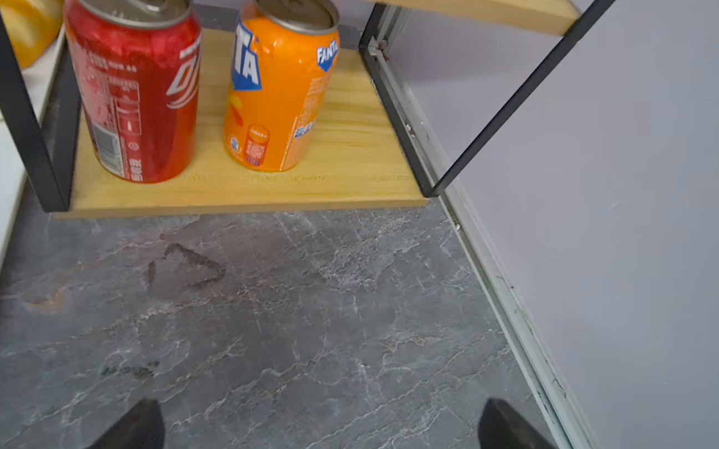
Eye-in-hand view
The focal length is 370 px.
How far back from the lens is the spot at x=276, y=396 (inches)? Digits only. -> 8.8
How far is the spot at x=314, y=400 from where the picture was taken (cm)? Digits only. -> 23.3
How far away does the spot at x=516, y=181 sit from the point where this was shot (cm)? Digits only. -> 36.2
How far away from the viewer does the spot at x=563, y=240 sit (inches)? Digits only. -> 13.2
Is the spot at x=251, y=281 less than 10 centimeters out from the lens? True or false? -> false
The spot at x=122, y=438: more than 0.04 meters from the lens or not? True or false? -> true
